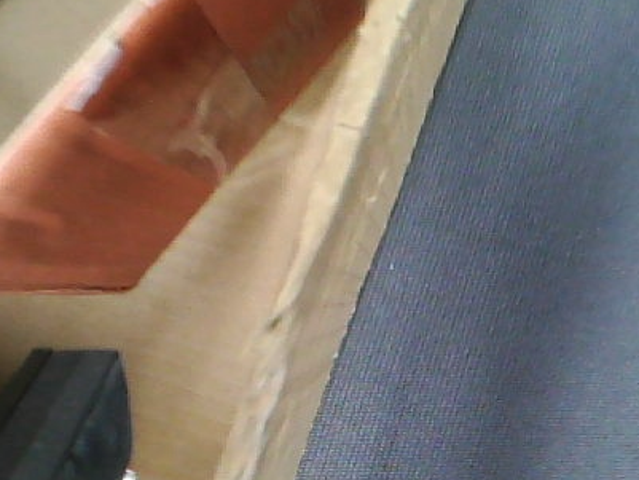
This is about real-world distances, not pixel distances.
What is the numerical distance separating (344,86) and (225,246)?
17.4cm

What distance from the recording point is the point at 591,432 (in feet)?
1.018

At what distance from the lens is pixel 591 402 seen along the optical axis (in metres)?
0.311

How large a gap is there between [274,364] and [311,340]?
0.032 m

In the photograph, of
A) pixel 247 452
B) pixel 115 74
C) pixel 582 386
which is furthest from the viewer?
pixel 582 386

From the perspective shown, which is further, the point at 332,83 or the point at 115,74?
the point at 332,83

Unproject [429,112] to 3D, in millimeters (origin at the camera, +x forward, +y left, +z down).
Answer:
(330, -47, -55)

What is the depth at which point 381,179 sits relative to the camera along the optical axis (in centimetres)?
21.2

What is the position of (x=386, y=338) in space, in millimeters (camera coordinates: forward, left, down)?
(326, -28, 41)

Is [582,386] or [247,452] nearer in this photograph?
[247,452]

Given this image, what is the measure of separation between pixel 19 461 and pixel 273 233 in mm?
239

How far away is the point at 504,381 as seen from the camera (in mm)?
318

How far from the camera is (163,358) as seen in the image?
1.065ft

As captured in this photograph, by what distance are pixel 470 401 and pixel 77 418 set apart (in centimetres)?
24.5

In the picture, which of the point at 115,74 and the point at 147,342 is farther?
the point at 147,342

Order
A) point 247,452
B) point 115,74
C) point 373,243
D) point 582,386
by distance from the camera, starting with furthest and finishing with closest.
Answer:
1. point 582,386
2. point 373,243
3. point 115,74
4. point 247,452

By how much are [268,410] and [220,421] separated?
175 mm

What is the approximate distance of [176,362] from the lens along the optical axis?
1.063 feet

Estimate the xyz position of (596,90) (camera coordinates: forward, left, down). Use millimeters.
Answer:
(326, -119, -64)

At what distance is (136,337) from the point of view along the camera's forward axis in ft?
1.072

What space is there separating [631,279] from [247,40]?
7.21 inches

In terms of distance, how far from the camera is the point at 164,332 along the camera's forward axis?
0.326m

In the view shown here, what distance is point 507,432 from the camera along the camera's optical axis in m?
0.315
